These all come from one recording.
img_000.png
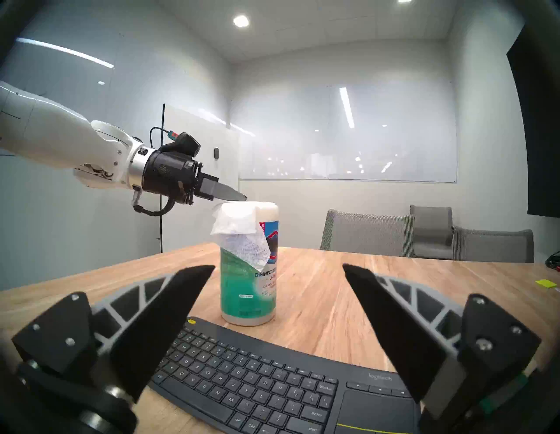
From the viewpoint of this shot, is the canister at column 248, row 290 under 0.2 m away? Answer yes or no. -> no
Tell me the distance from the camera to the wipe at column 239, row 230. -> I'd estimate 0.32 m.
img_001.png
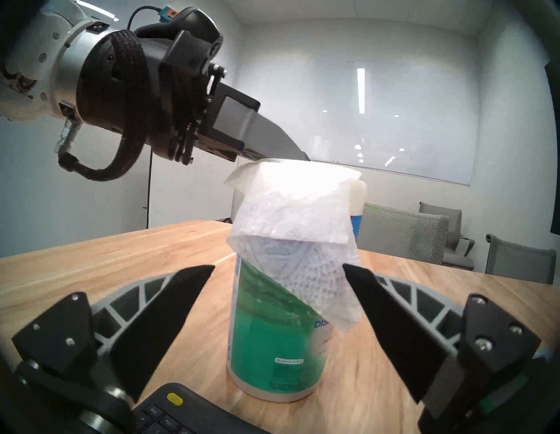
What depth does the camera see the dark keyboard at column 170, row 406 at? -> Maybe 0.13 m.
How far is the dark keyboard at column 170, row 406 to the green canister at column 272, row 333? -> ~0.10 m
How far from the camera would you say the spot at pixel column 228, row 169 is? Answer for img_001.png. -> Close to 2.54 m.
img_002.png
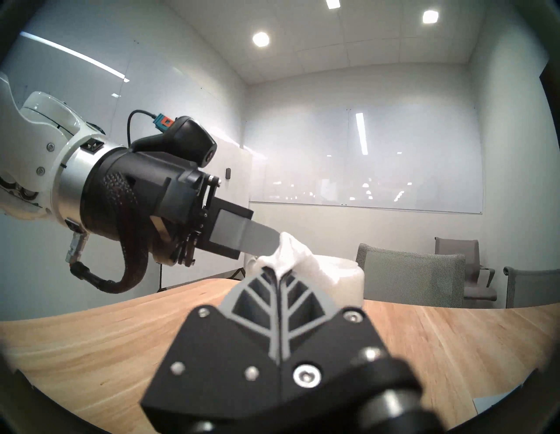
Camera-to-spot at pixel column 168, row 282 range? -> 1.74 m from the camera.
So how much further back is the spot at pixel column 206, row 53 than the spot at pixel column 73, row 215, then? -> The spot at pixel column 206, row 53 is farther by 2.19 m.
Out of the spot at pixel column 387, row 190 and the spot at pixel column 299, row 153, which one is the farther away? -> Looks like the spot at pixel column 299, row 153.
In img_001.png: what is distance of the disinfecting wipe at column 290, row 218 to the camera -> The depth is 0.13 m.
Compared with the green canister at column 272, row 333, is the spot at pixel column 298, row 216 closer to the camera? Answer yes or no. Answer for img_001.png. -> yes
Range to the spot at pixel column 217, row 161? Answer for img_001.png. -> Looks like 2.34 m.
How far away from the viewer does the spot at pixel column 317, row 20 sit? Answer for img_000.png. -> Roughly 2.14 m.
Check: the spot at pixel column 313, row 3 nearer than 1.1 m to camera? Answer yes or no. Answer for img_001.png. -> no
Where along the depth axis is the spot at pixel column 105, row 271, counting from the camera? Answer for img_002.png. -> 1.46 m, roughly.
